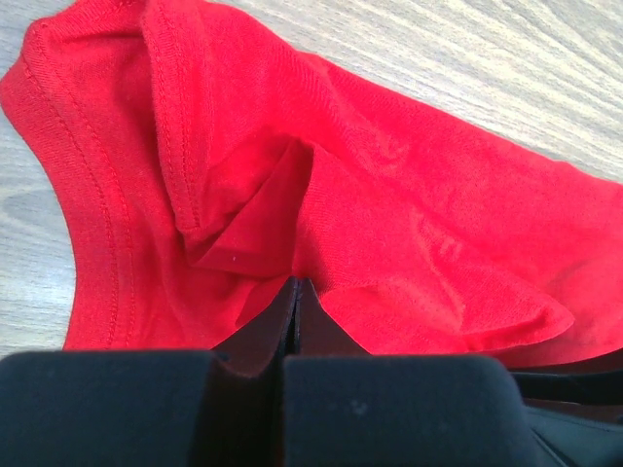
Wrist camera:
depth of the red t-shirt @ (x=409, y=224)
Use cm.

It's roughly 19.5cm from the lens.

Is the point at (x=345, y=207) nearer to the camera than the point at (x=556, y=219), or the other way round?

The point at (x=345, y=207) is nearer the lens.

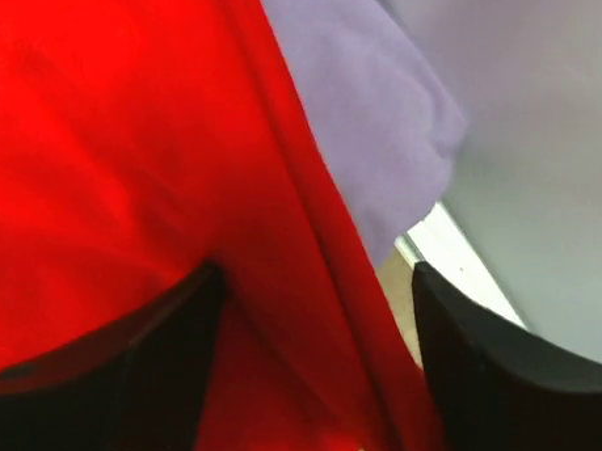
depth of the pale lavender t-shirt @ (x=344, y=72)
Use cm.

It's roughly 19.4cm from the lens.

Is the point at (x=150, y=268) nearer to the camera than the point at (x=354, y=85), or the other way round?

The point at (x=150, y=268) is nearer the lens.

